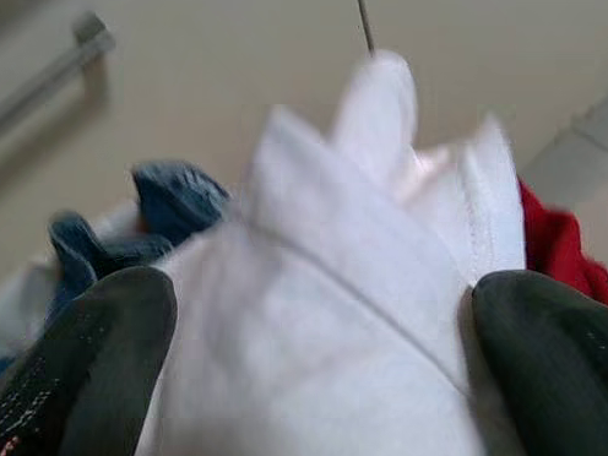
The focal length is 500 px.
> is the camera less than 200mm away from the surface at (347, 50)
no
> Let me know the depth of the surface at (10, 166). Answer in a sentence.
Along the camera's viewing axis, the surface at (10, 166) is 311mm out.
> Need depth of the white garment seen at (318, 353) from the camera. Answer in a sentence.
The distance between the lens and the white garment seen at (318, 353) is 85mm.
> Could you estimate how far the surface at (215, 395) is from the camera? Answer in a sentence.
The camera sees the surface at (215, 395) at a depth of 86mm.
> How far off is the surface at (15, 397) from whoever took this picture? Tell me briefly.
From the lens, the surface at (15, 397) is about 59mm away.
> What's the range from the camera to the surface at (145, 43)? Answer in a sentence.
The z-distance from the camera to the surface at (145, 43) is 316mm.
> Depth difference? the surface at (215, 1) vs. the surface at (310, 430). Answer in a sentence.
The camera's distance to the surface at (215, 1) is greater than its distance to the surface at (310, 430) by 252mm.
